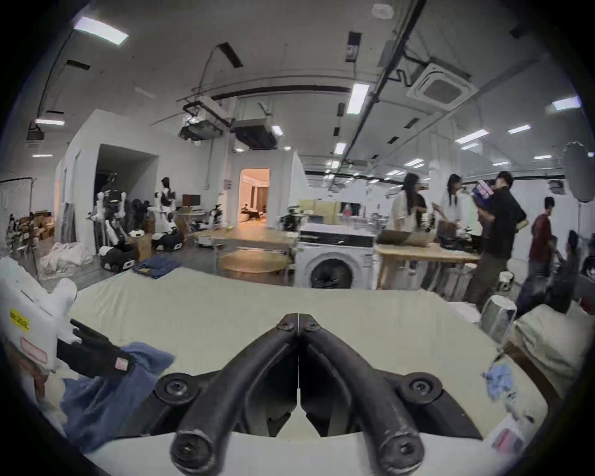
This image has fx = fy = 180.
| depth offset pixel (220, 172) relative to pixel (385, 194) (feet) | -7.1 |
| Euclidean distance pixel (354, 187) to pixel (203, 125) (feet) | 21.7 |
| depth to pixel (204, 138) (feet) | 16.3 |
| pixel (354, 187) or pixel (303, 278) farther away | pixel (354, 187) |
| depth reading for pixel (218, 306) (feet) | 2.2 |
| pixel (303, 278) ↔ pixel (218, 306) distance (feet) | 2.5 |
